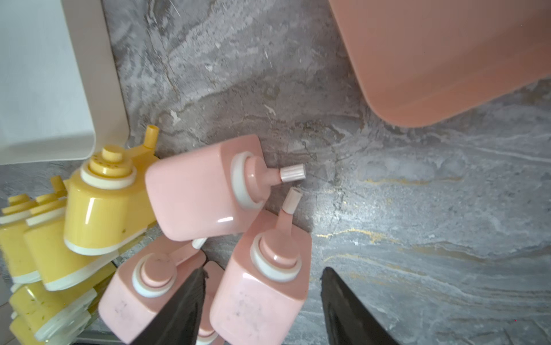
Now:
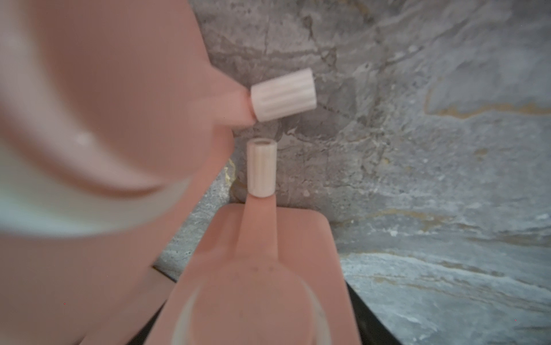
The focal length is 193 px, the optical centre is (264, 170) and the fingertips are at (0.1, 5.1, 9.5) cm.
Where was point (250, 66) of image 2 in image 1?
[280, 157]
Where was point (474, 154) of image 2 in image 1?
[386, 201]
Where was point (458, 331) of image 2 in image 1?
[413, 322]
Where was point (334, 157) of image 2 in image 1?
[319, 199]
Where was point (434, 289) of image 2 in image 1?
[388, 284]
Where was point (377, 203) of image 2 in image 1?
[344, 225]
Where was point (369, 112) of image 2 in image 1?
[333, 179]
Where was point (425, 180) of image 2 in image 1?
[366, 212]
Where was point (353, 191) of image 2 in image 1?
[331, 217]
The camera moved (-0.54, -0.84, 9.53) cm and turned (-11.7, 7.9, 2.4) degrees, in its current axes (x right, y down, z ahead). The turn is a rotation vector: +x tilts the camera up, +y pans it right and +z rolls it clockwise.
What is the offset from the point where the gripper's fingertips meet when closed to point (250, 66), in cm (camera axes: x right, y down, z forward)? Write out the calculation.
In image 1: (280, 157)
Lens distortion: small
Without the rotation = (280, 157) rotated by (11.7, -7.9, -2.4) degrees = (252, 116)
Shift in y = 116 − 66 = 50 px
Pixels from centre = 116 − 170 = -54 px
Depth = (focal length × move down − pixels from centre × move ahead) ÷ shift = (193 × (-0.84) − (-54) × 9.53) ÷ 50 = (-162.12 − (-514.62)) ÷ 50 = 352.5 ÷ 50 = 7.0 cm
Right of the camera ≈ -0.5 cm
Down from the camera ≈ -3.5 cm
From the fingertips = (right, down, depth) − fingertips = (-0.5, -3.5, 7.0) − (0.1, 5.1, 9.5) = (-0.6, -8.6, -2.5) cm
Between the fingers? no
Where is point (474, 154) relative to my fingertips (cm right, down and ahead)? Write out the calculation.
In image 1: (386, 201)
Lens distortion: small
Without the rotation = (386, 201) rotated by (11.7, -7.9, -2.4) degrees = (351, 156)
Shift in x = 351 − 474 = -123 px
Pixels from centre = 351 − 264 = 87 px
Depth = (focal length × move right − pixels from centre × move ahead) ÷ shift = (193 × (-0.54) − 87 × 9.53) ÷ (-123) = (-104.22 − 829.11) ÷ (-123) = -933.33 ÷ (-123) = 7.6 cm
Right of the camera = (x − centre x) × depth ÷ focal length = (474 − 264) × 7.6 ÷ 193 = 8.3 cm
Down from the camera = (y − centre y) × depth ÷ focal length = (154 − 170) × 7.6 ÷ 193 = -0.6 cm
From the fingertips = (right, down, depth) − fingertips = (8.3, -0.6, 7.6) − (0.1, 5.1, 9.5) = (8.2, -5.7, -1.9) cm
Between the fingers? no
